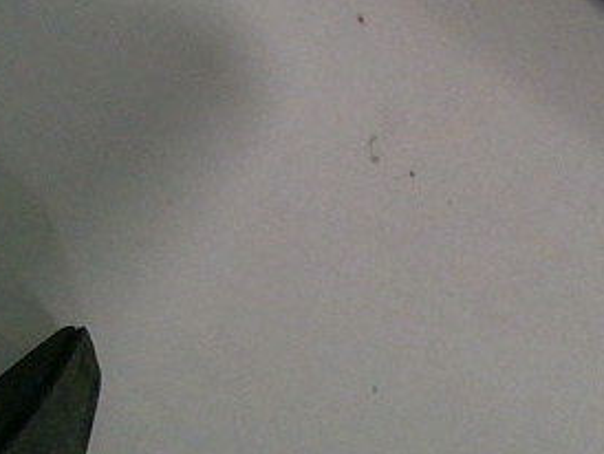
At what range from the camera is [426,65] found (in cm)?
16.1

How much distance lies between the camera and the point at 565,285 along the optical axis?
0.570ft

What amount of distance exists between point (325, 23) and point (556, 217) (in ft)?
0.210

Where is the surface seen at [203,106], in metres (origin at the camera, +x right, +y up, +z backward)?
(-0.014, 0.018, -0.131)

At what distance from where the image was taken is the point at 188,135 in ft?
0.420

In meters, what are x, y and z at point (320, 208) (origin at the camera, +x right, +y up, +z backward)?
(0.003, 0.003, -0.140)

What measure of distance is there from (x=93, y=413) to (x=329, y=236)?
5.0cm

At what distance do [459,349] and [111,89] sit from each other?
74 mm

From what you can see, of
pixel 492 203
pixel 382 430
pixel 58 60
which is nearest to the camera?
pixel 58 60

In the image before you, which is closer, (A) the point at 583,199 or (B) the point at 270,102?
(B) the point at 270,102

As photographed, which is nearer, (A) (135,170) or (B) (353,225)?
(A) (135,170)

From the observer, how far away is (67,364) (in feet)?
0.304

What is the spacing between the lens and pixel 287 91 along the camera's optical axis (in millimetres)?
140

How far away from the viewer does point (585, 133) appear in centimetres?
18.6

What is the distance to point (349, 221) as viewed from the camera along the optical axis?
14.4 cm

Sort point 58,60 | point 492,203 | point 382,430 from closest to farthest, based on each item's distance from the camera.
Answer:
point 58,60 → point 382,430 → point 492,203

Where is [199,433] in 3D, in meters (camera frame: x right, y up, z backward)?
(-0.014, -0.028, -0.123)

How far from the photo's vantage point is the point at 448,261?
155 mm

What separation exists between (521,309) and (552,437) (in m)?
0.024

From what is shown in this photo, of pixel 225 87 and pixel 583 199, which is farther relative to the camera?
pixel 583 199

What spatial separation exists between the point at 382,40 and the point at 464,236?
0.126ft

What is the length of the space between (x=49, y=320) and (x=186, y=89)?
0.039 m

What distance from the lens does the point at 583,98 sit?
0.188 metres
